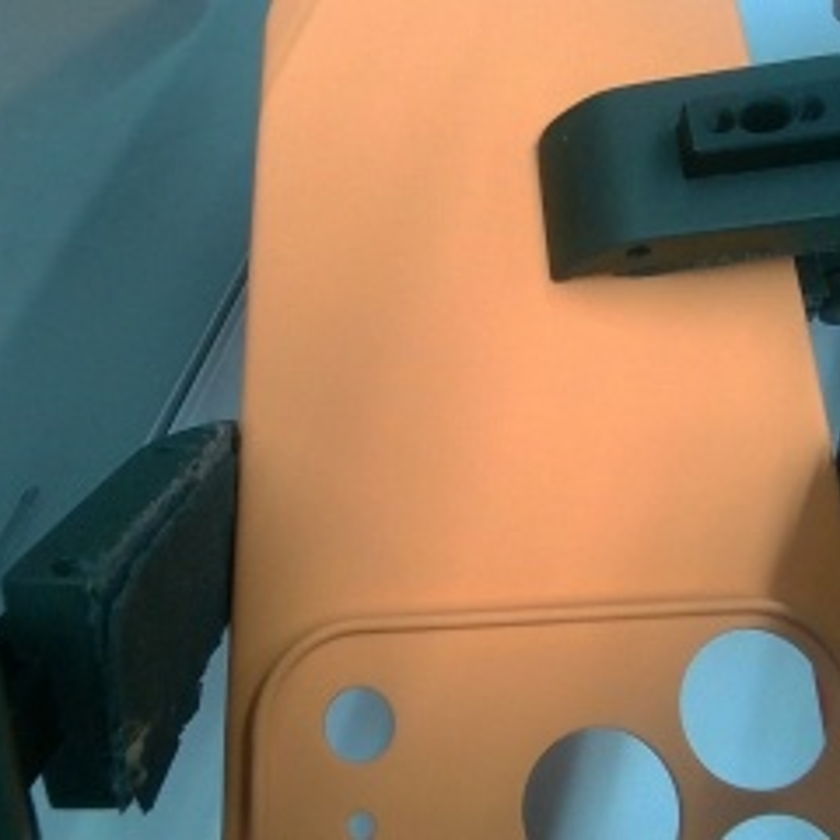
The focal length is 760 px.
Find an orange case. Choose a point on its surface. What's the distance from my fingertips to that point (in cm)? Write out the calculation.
Where the fingertips would meet: at (534, 470), depth ≈ 11.4 cm
Orange case: at (544, 491), depth ≈ 8.7 cm
Ahead = object depth - fingertip depth = 8.7 - 11.4 = -2.7 cm
Right of the fingertips ≈ -0.1 cm
Down from the fingertips ≈ 0.1 cm
Straight-line distance = √(ahead² + right² + down²) = √((-2.7)² + (-0.1)² + 0.1²) = 2.7 cm
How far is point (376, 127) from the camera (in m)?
0.100
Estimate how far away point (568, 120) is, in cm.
9.1
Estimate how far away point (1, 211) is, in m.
0.175
